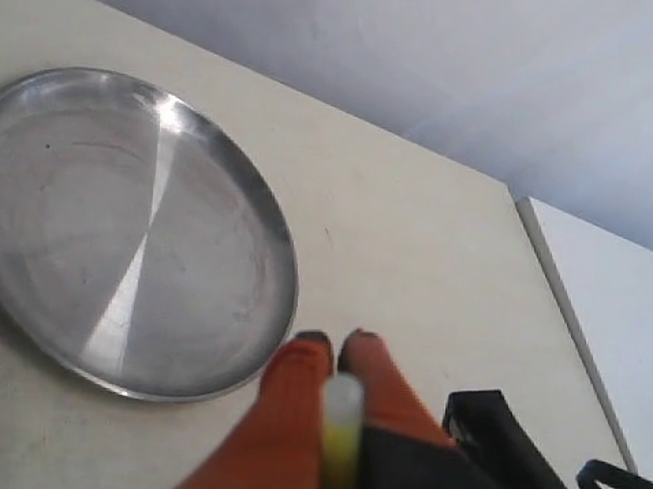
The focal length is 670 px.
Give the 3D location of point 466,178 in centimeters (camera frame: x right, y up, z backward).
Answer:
(19.0, 9.0, -90.6)

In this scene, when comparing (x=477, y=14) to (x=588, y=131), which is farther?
(x=588, y=131)

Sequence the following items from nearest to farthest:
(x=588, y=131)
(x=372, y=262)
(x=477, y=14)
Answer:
(x=372, y=262)
(x=477, y=14)
(x=588, y=131)

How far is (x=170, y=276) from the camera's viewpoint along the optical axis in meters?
0.472

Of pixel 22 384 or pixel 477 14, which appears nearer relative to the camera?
pixel 22 384

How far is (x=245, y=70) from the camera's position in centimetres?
65.8

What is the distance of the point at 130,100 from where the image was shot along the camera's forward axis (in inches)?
20.29

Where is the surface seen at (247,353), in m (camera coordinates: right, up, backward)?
(-0.055, -0.076, -0.482)

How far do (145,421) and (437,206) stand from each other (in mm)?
486

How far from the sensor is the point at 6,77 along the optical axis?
454 mm

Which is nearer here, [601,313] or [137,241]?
[137,241]

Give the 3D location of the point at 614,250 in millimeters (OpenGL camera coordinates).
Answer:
(472, -9, -1110)

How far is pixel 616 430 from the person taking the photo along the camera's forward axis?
2.707ft

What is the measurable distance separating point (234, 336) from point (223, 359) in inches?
0.92

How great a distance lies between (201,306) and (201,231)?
0.063 m

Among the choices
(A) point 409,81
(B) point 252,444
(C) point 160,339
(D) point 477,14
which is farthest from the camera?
(A) point 409,81

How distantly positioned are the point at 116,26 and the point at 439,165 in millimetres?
452

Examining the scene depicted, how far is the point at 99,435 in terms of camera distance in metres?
0.387

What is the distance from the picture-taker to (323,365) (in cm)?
10.3

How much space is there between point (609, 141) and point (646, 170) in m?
0.154

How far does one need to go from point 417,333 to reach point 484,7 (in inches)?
16.47

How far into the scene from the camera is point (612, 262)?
3.521 feet

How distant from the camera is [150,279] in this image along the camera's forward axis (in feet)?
1.507
